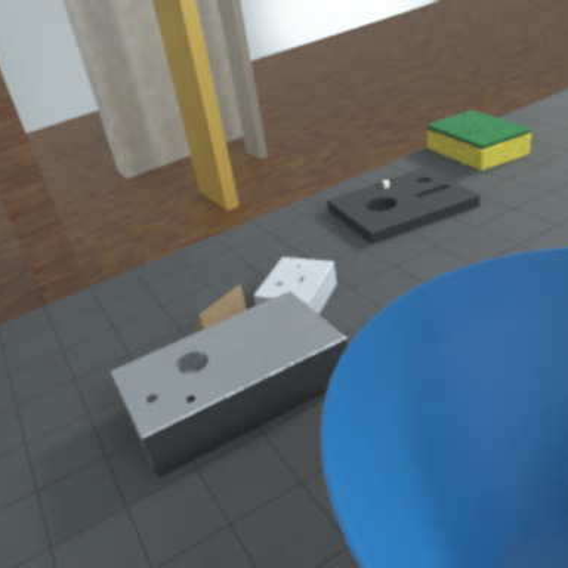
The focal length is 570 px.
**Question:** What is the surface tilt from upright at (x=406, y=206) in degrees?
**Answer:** 90

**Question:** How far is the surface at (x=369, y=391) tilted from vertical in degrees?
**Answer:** 26

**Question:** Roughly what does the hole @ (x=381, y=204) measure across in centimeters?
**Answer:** 3

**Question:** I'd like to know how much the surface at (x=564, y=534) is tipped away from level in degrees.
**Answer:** 0

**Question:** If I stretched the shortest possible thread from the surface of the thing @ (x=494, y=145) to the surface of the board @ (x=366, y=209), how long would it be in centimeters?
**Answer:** 6

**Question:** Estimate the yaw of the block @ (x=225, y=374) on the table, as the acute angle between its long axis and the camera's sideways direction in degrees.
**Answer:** 30

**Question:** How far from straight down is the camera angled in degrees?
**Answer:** 57

